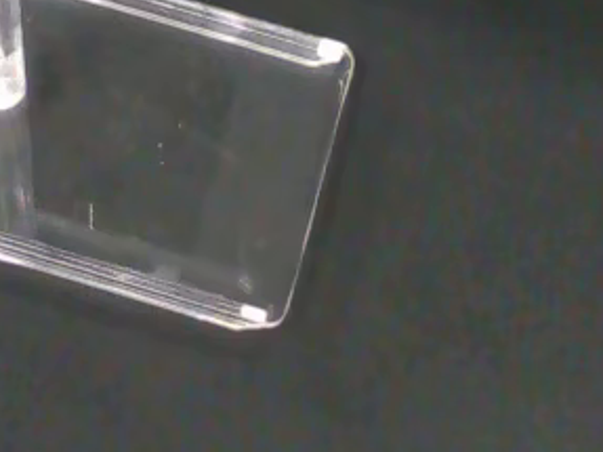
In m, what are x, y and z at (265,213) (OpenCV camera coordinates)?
(-0.010, -0.004, 0.372)

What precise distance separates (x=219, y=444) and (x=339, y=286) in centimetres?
5.8

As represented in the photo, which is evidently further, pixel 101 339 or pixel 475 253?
pixel 475 253

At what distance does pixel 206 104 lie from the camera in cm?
38.3

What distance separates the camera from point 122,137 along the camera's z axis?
0.37 meters

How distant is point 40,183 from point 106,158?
2.1 cm

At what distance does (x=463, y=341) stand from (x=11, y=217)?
0.13m

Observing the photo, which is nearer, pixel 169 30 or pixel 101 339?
pixel 101 339

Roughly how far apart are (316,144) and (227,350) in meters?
0.07

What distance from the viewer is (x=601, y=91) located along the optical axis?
1.340 ft

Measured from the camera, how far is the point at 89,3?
15.38 inches

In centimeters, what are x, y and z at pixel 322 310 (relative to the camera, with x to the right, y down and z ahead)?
(0.6, 2.4, 36.4)

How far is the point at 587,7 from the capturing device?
420 mm

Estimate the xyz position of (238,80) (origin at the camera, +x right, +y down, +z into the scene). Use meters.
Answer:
(-0.019, -0.044, 0.388)

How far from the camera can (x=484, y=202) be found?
15.19 inches

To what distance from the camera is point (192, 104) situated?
15.05 inches

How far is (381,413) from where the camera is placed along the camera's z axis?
355 millimetres

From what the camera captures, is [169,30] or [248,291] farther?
[169,30]

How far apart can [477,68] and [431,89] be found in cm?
1.7

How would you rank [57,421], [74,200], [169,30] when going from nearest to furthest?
1. [57,421]
2. [74,200]
3. [169,30]

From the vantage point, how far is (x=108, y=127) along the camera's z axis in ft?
1.23

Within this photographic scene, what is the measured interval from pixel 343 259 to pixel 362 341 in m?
0.03

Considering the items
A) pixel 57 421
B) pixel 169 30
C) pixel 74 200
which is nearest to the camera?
pixel 57 421
